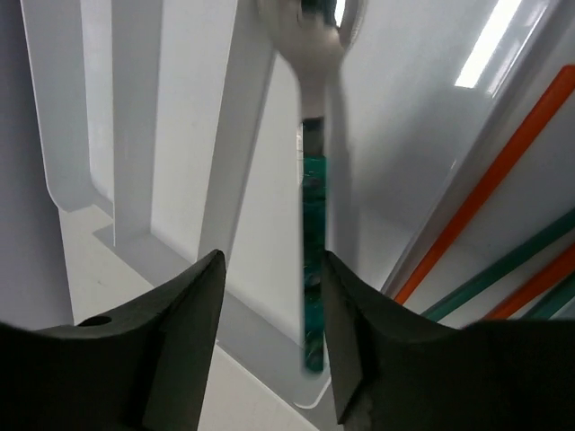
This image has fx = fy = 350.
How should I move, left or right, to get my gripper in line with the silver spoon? right
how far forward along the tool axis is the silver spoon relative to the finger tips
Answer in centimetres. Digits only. 7.5
